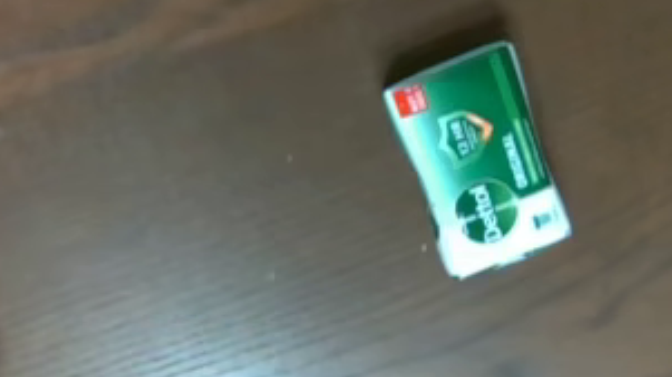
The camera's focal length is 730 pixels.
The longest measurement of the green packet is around 0.09m.
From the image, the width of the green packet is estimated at 0.05m.
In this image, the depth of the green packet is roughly 0.29m.
